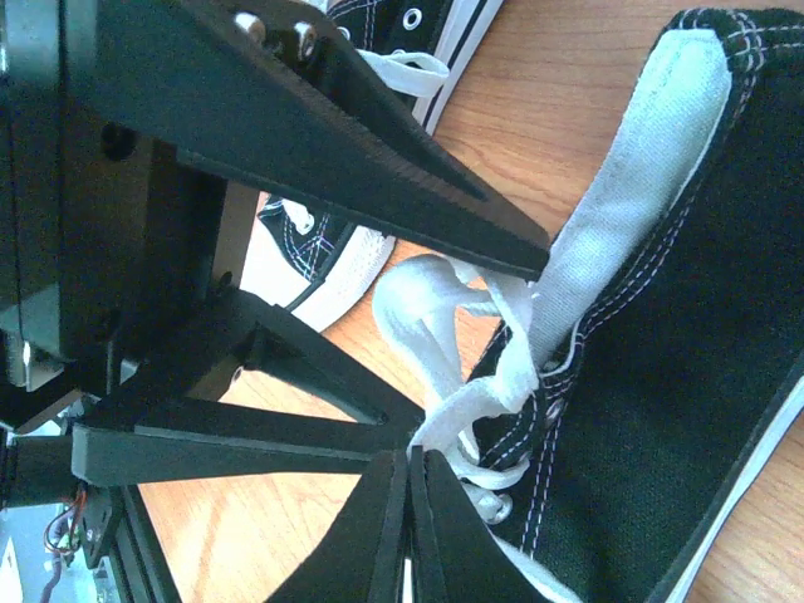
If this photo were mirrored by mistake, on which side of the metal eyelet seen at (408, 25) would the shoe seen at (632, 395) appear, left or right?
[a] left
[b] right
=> a
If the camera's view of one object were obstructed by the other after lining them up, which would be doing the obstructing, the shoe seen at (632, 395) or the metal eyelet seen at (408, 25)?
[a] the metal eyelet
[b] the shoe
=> b
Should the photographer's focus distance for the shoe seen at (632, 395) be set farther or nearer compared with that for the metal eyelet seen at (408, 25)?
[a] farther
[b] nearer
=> b
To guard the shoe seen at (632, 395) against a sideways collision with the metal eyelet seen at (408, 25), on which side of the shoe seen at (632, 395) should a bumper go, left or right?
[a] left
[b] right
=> a
